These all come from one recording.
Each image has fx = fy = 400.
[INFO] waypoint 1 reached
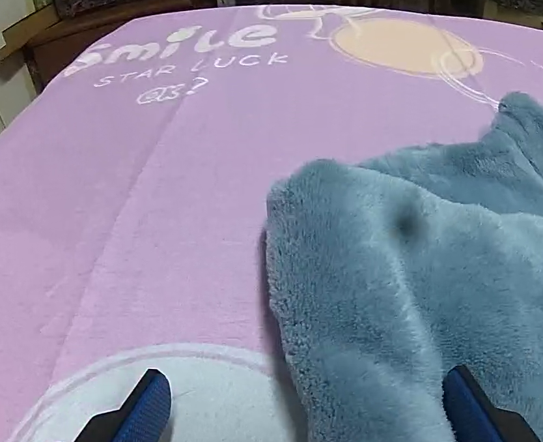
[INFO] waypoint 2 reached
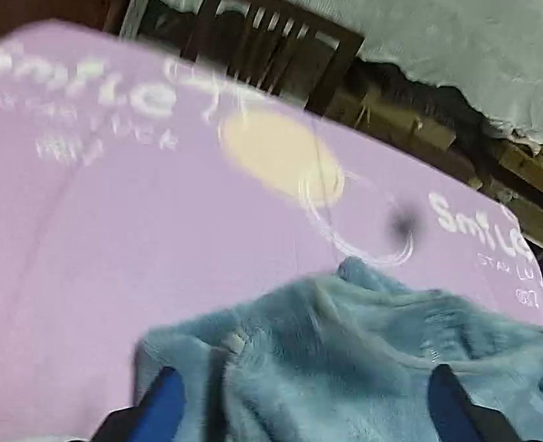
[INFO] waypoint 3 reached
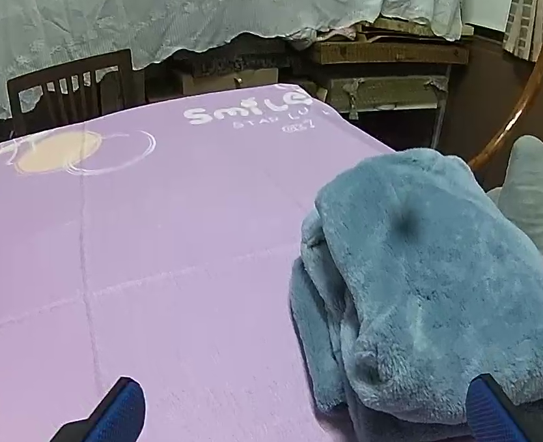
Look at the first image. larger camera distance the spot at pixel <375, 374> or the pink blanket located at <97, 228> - the pink blanket located at <97, 228>
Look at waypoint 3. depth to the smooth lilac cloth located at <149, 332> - 28 cm
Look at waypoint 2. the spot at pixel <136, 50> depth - 47 cm
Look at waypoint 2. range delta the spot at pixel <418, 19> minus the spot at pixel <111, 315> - 68 cm
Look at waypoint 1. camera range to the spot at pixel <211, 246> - 18 cm
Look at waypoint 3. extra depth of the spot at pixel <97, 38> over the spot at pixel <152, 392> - 81 cm
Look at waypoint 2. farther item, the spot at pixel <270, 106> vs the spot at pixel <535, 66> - the spot at pixel <535, 66>
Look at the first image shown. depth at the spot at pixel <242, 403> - 13 cm
